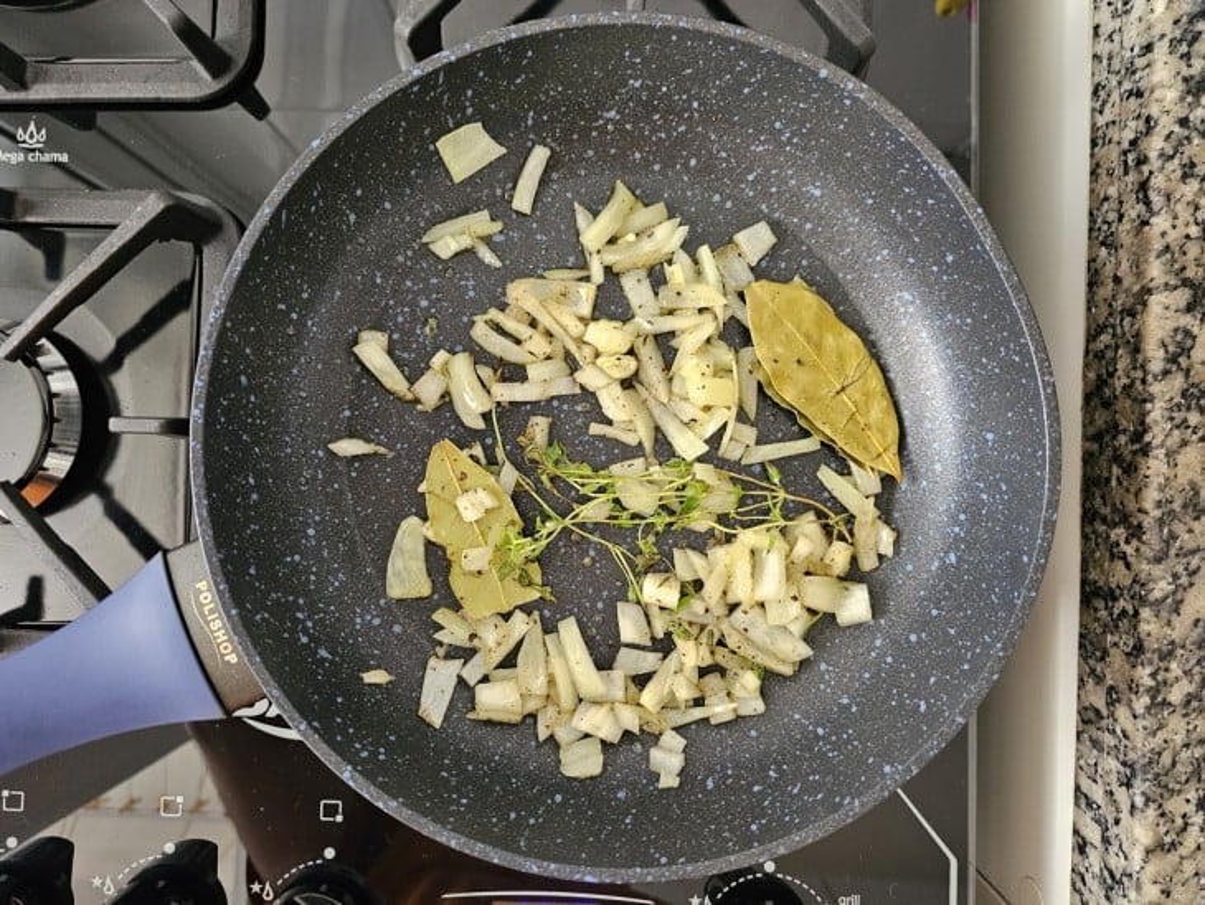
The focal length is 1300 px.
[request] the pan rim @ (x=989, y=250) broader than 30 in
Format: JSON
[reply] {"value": false}
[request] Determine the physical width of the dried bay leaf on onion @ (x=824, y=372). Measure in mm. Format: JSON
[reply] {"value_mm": 34}
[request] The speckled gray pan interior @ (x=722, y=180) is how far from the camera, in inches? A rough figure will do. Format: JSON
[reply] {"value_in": 18}
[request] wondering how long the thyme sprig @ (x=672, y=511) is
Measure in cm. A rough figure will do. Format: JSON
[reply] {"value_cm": 12}
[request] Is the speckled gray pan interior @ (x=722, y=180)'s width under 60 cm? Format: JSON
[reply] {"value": true}
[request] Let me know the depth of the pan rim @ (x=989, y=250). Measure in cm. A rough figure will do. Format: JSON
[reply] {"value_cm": 41}
